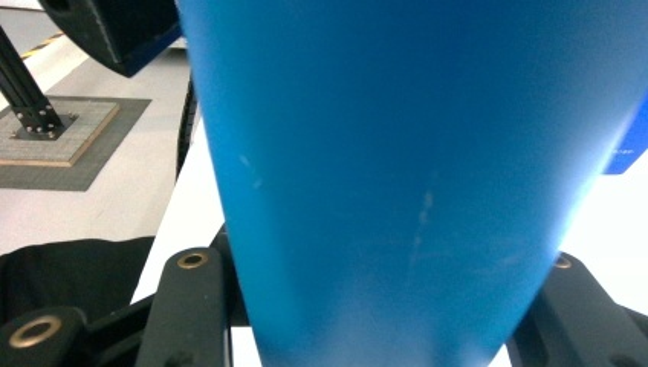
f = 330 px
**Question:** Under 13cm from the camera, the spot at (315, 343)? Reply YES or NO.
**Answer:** YES

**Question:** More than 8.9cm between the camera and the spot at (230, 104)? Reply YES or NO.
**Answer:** NO

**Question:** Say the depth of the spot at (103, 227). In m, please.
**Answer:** 1.039m

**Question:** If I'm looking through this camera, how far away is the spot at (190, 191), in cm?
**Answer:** 25.7cm

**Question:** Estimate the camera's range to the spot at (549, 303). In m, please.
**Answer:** 0.065m

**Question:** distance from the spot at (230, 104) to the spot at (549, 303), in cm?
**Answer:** 7.0cm

